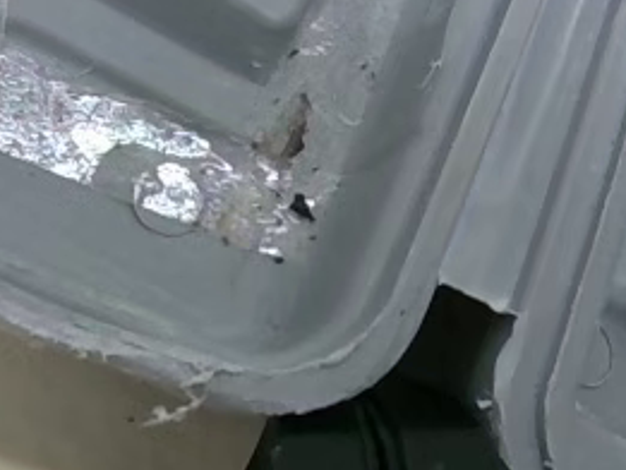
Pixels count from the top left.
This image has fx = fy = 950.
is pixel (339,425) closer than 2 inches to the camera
Nope
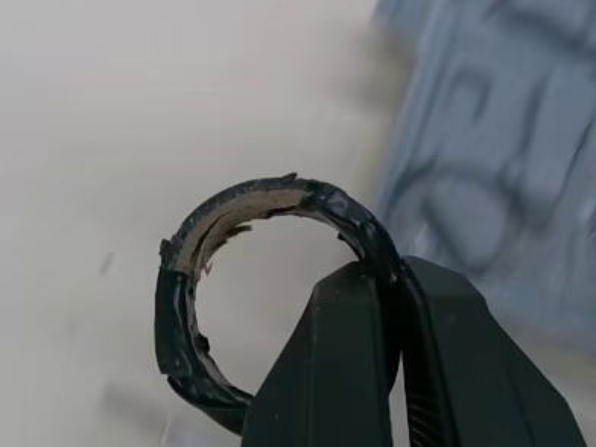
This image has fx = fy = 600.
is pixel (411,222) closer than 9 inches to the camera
Yep
